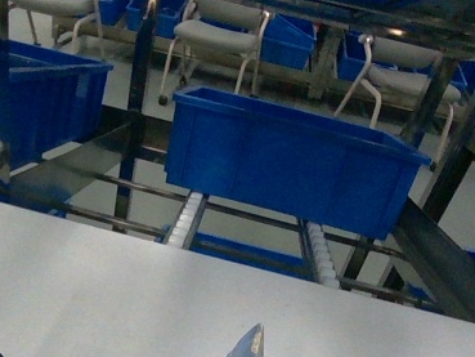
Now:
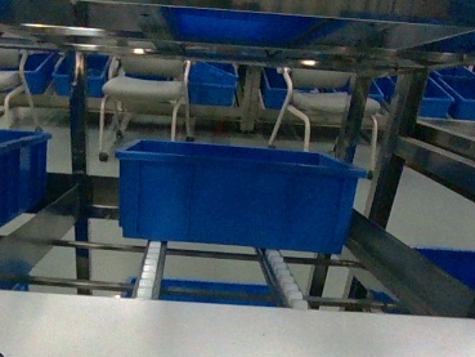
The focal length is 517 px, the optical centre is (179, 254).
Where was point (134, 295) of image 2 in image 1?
[165, 242]
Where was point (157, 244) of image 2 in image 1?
[199, 195]
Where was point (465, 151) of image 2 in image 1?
out of view
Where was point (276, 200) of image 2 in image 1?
[329, 173]
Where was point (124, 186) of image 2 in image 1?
[176, 131]
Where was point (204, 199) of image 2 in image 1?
[254, 158]
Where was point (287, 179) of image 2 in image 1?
[345, 153]
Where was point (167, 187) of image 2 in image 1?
[220, 140]
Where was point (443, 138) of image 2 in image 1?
out of view
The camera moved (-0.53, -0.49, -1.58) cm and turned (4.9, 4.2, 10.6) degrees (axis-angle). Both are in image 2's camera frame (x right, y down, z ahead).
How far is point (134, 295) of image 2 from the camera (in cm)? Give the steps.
In image 1: (165, 242)
Lens distortion: small
Corrected for the turn = (165, 242) rotated by (-4.9, -4.2, -10.6) degrees = (129, 292)
Disparity in x = 129 - 134 = -5 px, too small to triangulate
Depth by eye ~ 76.6 cm
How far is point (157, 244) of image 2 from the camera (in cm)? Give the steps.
In image 1: (199, 195)
Lens distortion: small
Corrected for the turn = (199, 195) rotated by (-4.9, -4.2, -10.6) degrees = (154, 240)
Disparity in y = 240 - 244 = -4 px, too small to triangulate
Depth by eye ~ 100.6 cm
